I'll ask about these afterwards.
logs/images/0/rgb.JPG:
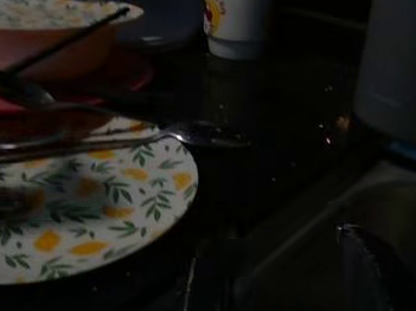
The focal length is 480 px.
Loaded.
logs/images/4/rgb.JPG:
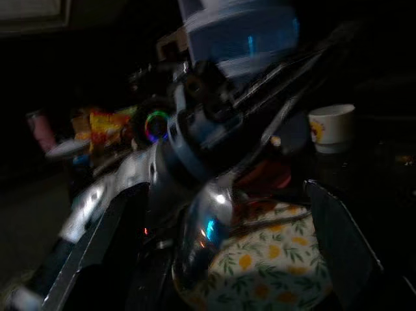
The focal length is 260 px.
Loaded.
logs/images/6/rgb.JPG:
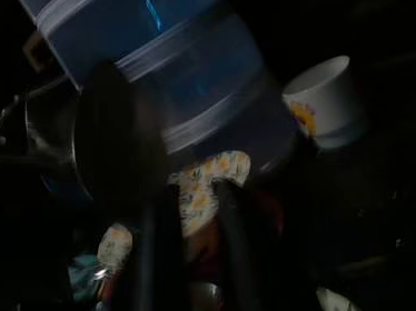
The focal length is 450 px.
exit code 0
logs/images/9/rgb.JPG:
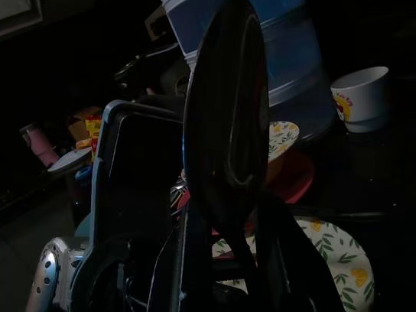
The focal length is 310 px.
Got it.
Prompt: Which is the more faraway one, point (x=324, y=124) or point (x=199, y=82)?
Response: point (x=324, y=124)

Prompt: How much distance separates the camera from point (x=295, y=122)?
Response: about 53.3 cm

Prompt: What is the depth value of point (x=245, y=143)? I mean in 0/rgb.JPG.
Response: about 39.2 cm

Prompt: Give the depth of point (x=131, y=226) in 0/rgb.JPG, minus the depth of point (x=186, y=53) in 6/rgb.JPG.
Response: -22.9 cm

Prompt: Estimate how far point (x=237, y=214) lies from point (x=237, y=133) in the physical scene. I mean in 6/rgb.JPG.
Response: about 44.9 cm

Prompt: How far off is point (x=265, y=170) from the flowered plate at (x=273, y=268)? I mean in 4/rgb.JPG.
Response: about 22.7 cm

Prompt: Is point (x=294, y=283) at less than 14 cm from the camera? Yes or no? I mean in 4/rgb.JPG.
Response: no

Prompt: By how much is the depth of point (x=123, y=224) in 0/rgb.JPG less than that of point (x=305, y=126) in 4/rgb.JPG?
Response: 27.6 cm

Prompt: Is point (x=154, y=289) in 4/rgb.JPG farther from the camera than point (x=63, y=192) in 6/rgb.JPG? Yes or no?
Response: yes

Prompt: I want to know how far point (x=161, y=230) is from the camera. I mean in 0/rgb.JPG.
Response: about 28.0 cm

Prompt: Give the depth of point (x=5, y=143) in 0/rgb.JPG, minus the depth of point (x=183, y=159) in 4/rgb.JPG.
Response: 17.1 cm

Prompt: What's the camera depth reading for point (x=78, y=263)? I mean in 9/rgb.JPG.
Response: about 22.6 cm

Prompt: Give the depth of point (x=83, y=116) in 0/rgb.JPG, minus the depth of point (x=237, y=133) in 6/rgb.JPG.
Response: -13.9 cm

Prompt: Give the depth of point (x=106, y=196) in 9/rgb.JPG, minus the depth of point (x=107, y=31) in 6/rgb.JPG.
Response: -33.9 cm

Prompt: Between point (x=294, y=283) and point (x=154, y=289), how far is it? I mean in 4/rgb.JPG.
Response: about 15.2 cm

